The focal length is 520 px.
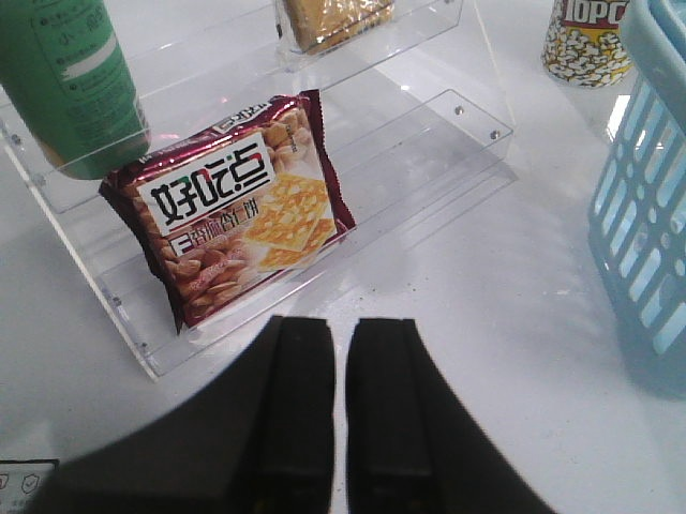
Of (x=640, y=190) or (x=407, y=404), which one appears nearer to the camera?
(x=407, y=404)

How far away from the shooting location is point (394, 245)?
0.423 metres

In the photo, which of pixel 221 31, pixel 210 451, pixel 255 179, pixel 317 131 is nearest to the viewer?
pixel 210 451

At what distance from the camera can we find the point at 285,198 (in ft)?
1.157

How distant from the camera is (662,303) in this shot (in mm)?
318

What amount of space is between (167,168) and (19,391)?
0.618 ft

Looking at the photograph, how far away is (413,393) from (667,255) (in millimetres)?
283

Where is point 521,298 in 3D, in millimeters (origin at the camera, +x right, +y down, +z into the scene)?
(132, 48, 391)

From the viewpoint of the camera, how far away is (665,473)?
314mm

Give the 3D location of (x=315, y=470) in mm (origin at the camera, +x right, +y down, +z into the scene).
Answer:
(-4, 32, 71)

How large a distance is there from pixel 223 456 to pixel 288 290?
0.328m

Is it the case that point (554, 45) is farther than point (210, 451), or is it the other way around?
point (554, 45)

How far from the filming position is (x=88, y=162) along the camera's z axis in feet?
1.023

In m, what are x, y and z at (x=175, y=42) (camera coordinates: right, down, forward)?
(-0.195, -0.221, 0.611)

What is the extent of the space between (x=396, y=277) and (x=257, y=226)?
0.119 metres

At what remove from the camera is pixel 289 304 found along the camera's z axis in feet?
1.275

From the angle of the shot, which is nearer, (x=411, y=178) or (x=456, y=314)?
(x=456, y=314)

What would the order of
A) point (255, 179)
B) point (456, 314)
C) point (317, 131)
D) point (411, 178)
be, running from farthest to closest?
point (411, 178) → point (456, 314) → point (317, 131) → point (255, 179)

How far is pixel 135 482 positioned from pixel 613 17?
0.544m

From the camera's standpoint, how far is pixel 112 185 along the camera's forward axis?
29.8 cm

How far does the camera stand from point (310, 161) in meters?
0.354

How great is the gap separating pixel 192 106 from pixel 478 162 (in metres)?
0.283

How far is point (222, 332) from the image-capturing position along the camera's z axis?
373 millimetres
